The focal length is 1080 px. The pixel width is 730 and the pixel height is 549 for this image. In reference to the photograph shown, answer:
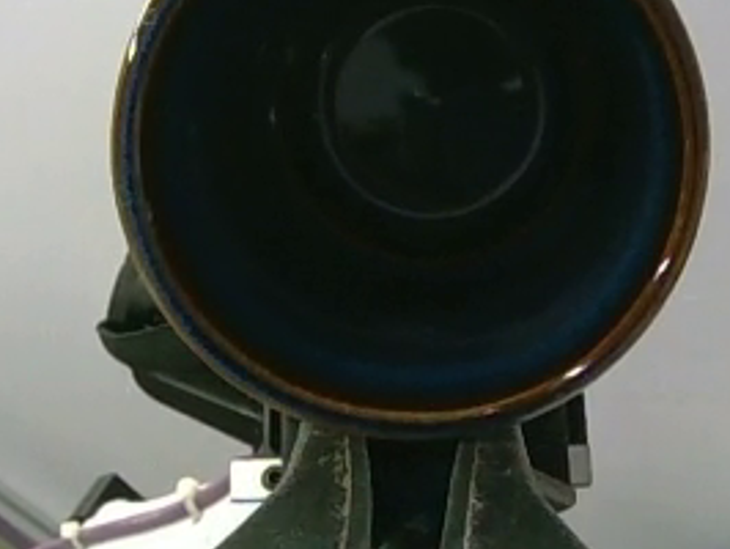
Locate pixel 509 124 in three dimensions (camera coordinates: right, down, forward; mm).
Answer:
(19, -20, 140)

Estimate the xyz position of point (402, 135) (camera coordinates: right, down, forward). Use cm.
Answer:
(0.5, -1.8, 14.3)

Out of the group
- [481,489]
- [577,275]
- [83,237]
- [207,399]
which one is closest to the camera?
[481,489]

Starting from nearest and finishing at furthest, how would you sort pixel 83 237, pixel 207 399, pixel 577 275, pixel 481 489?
pixel 481 489 < pixel 577 275 < pixel 207 399 < pixel 83 237

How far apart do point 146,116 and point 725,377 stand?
0.726 m

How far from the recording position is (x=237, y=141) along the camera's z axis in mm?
132

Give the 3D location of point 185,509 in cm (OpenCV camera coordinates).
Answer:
(-7.5, 9.9, 46.3)

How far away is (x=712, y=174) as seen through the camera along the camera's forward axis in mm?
716

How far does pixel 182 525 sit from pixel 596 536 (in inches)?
18.68

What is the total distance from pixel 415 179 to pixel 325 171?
0.012 meters

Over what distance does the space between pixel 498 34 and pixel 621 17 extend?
0.080 ft

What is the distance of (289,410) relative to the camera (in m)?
0.118

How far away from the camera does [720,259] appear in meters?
0.739

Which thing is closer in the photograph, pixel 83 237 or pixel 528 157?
pixel 528 157

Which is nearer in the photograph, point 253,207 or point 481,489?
point 481,489

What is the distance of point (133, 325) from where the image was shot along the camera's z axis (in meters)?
0.333

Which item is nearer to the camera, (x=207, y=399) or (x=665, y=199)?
(x=665, y=199)

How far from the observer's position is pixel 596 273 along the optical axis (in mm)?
124

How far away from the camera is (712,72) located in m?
0.690

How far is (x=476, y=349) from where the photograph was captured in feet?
0.415

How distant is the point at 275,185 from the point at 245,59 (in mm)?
17

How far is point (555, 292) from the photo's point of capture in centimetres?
12.8

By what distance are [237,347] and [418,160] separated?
0.040 metres
